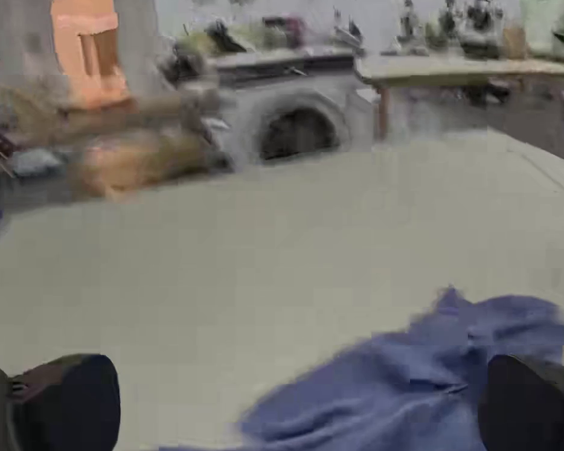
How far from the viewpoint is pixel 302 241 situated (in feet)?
2.050

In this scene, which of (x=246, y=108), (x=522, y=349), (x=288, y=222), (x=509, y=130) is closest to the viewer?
(x=522, y=349)

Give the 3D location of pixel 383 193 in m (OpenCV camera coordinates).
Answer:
(0.227, -0.070, 0.743)

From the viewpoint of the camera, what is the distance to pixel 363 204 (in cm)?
71.1

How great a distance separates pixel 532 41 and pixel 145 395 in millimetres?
5576

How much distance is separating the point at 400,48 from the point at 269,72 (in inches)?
228.59

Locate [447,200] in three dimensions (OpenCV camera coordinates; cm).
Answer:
(35.3, -4.9, 67.9)

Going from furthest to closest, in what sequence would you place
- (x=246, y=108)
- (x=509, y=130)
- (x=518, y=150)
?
(x=509, y=130), (x=246, y=108), (x=518, y=150)

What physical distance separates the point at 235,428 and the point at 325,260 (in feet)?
1.028

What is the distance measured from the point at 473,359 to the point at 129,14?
6435mm

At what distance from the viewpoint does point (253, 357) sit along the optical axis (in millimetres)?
415

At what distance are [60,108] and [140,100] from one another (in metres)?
0.404

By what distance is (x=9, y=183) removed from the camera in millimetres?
3166

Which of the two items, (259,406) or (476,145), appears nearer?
(259,406)

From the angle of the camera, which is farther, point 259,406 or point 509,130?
point 509,130

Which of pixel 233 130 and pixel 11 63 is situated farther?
pixel 11 63

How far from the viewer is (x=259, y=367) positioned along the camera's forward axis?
39.9 centimetres

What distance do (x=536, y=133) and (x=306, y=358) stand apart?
343.4cm

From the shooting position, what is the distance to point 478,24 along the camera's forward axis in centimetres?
322.4

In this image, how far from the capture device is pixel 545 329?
33.0 centimetres

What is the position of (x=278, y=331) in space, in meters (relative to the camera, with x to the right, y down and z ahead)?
(-0.006, 0.142, 0.447)

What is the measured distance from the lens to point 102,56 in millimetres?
5171

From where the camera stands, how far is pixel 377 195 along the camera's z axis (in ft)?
2.434
